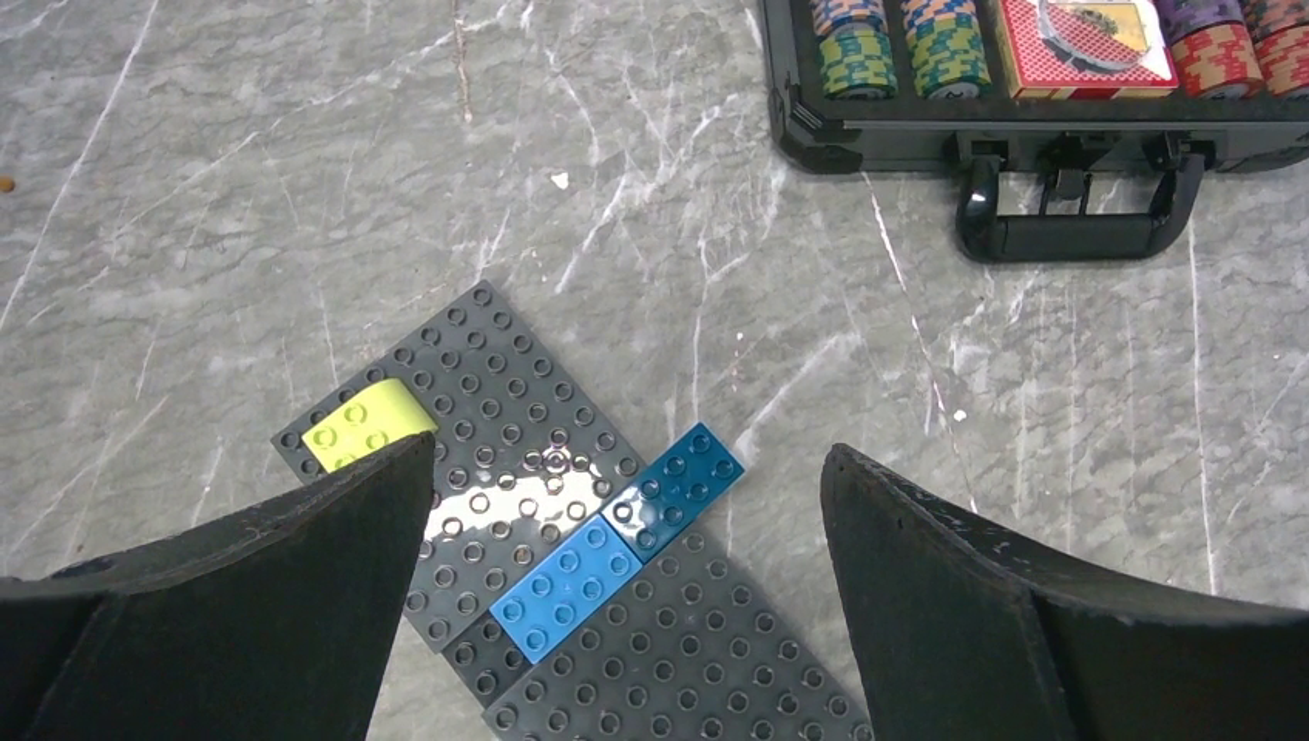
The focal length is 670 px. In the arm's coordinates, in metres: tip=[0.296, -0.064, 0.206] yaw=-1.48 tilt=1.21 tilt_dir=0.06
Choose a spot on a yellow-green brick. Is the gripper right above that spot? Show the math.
Yellow-green brick: pixel (369, 425)
Where the gripper would land: (611, 524)
Gap right in the image ≈ -0.110 m
Gap up in the image ≈ 0.039 m
Image right, in the arm's axes = (cos(yaw), sin(yaw)) = (cos(-1.48), sin(-1.48)) = (0.091, -0.996)
Image up, in the arm's axes = (-sin(yaw), cos(yaw)) = (0.996, 0.091)
Move = gap right × image right + gap up × image up = -0.110 × (0.091, -0.996) + 0.039 × (0.996, 0.091) = (0.029, 0.113) m
New position = tip + move = (0.296, -0.064) + (0.029, 0.113) = (0.325, 0.049) m
Length of the move = √(0.029² + 0.113²) = 0.117 m
Lined up (within 0.02 m)? 0.117 ≥ 0.02, so no
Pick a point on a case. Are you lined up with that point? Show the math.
Case: pixel (926, 147)
Where the gripper would land: (611, 524)
Gap right in the image ≈ 0.167 m
Gap up in the image ≈ 0.207 m
Image right, in the arm's axes = (cos(yaw), sin(yaw)) = (cos(-1.48), sin(-1.48)) = (0.091, -0.996)
Image up, in the arm's axes = (-sin(yaw), cos(yaw)) = (0.996, 0.091)
Move = gap right × image right + gap up × image up = 0.167 × (0.091, -0.996) + 0.207 × (0.996, 0.091) = (0.221, -0.147) m
New position = tip + move = (0.296, -0.064) + (0.221, -0.147) = (0.517, -0.211) m
Length of the move = √(0.221² + (-0.147)²) = 0.265 m
Lined up (within 0.02 m)? 0.265 ≥ 0.02, so no
